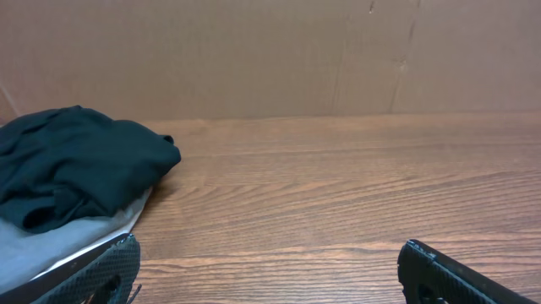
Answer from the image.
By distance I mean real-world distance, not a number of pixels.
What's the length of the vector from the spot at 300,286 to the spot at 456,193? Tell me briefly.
approx 279mm
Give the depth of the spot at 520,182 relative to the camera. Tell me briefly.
Roughly 417mm.
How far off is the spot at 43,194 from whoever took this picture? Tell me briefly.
255mm.
